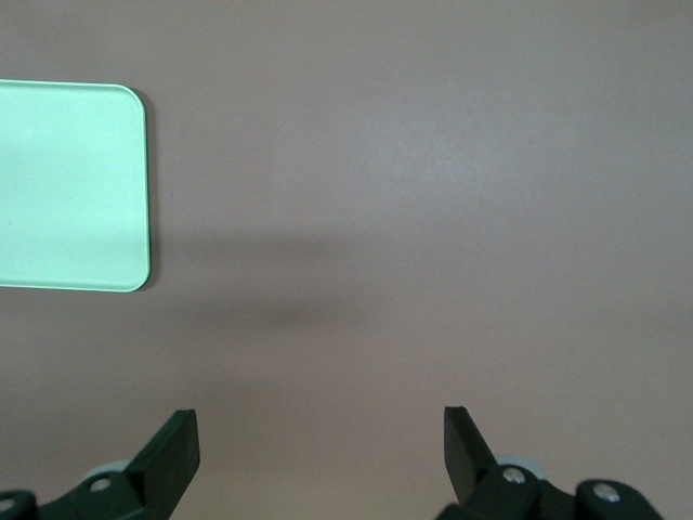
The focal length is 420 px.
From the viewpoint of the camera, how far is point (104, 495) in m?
0.099

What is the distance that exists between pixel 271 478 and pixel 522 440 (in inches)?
14.33

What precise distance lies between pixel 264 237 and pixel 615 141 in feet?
1.512

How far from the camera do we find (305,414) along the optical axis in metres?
0.590

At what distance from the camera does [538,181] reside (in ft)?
1.737

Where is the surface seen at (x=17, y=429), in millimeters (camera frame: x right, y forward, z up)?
(-484, 608, -245)

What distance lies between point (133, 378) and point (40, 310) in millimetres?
159

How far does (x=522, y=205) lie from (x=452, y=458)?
1.512ft

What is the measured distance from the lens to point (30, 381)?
595 mm

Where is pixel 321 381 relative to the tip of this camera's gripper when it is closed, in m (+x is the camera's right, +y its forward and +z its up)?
(-0.028, 0.417, -0.107)

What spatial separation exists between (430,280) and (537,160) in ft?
0.662

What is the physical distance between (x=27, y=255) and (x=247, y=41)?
409 millimetres

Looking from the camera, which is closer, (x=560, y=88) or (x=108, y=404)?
(x=560, y=88)

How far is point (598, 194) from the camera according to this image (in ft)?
1.738

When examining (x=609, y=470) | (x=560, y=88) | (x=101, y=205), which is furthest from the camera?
(x=609, y=470)

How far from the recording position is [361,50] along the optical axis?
0.512 m

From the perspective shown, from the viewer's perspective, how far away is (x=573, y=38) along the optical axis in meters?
0.502

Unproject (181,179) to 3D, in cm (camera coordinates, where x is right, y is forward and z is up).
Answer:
(-21.9, 54.4, 10.7)

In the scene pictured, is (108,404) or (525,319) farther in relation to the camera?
(108,404)

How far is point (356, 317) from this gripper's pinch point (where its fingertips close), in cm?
40.2

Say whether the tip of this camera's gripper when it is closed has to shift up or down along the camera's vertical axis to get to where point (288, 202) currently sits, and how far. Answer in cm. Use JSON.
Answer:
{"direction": "up", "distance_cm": 13.7}

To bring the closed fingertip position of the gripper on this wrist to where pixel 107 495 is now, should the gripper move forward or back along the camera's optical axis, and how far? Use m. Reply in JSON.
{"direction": "back", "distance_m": 0.065}

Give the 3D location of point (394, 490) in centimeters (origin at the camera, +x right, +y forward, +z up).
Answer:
(6.6, 60.4, -33.1)

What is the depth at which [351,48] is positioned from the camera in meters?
0.512

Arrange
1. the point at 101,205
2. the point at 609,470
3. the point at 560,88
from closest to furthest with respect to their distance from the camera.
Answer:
1. the point at 560,88
2. the point at 101,205
3. the point at 609,470

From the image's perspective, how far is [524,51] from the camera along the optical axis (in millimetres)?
506

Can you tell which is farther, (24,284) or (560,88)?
(24,284)
